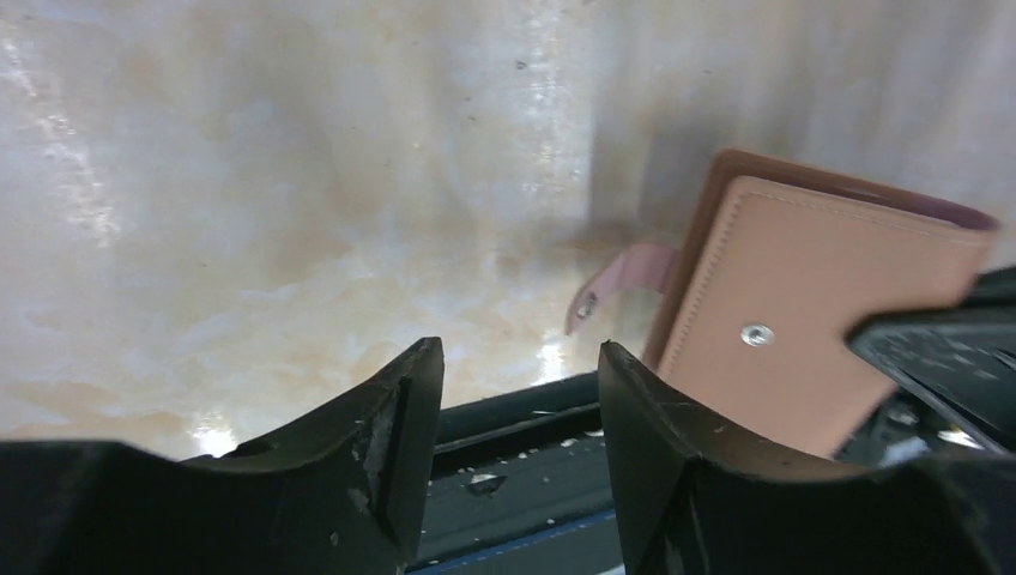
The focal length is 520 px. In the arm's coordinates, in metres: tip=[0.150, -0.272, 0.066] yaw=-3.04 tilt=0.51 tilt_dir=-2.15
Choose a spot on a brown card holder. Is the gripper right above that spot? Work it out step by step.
Brown card holder: pixel (820, 248)
Where the gripper would land: (468, 274)
Error right in the image ≈ 0.088 m
Error up in the image ≈ 0.027 m
Image right, in the arm's axes = (cos(yaw), sin(yaw)) = (cos(-3.04), sin(-3.04)) = (-0.995, -0.101)
Image up, in the arm's axes = (-sin(yaw), cos(yaw)) = (0.101, -0.995)
Move = error right × image right + error up × image up = 0.088 × (-0.995, -0.101) + 0.027 × (0.101, -0.995) = (-0.085, -0.036) m
New position = tip + move = (0.150, -0.272) + (-0.085, -0.036) = (0.065, -0.308) m
Distance to move = √((-0.085)² + (-0.036)²) = 0.092 m
Lined up (within 0.02 m)? 0.092 ≥ 0.02, so no
